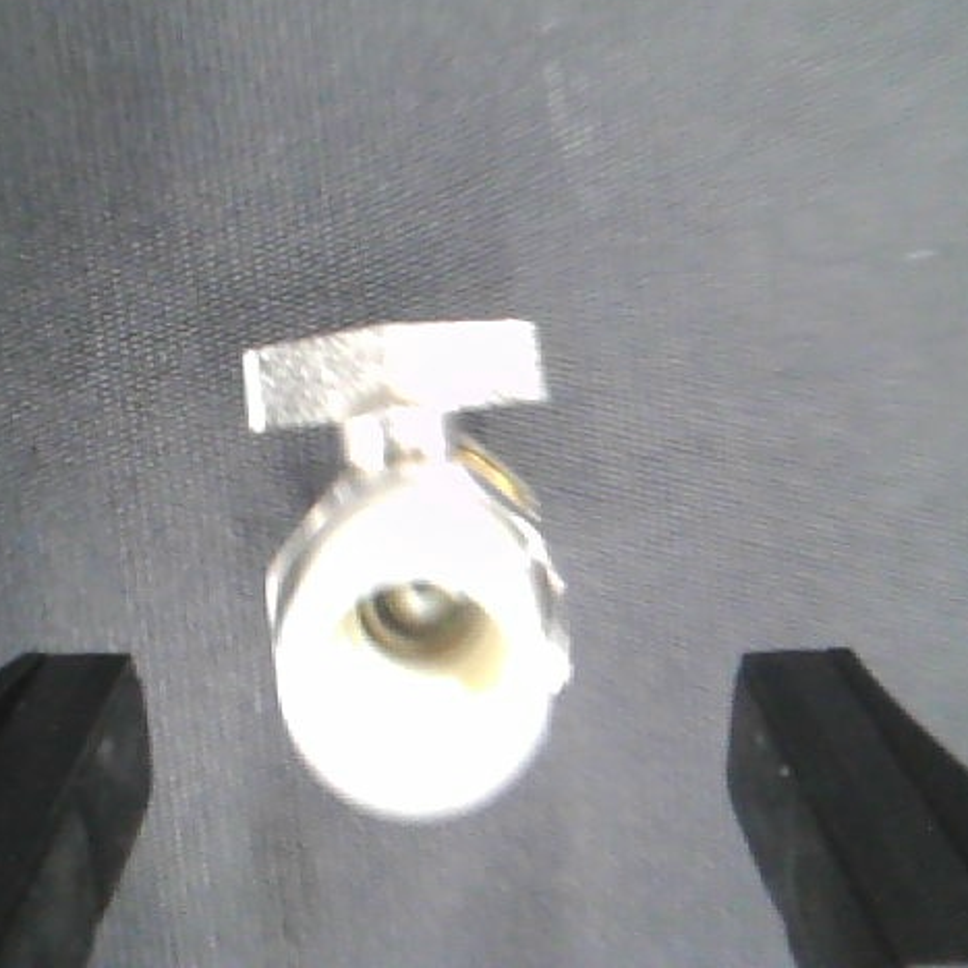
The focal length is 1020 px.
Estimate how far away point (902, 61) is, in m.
0.197
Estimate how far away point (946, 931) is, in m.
0.070
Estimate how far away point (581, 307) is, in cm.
20.5
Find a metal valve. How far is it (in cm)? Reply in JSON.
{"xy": [380, 620], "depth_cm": 15.6}
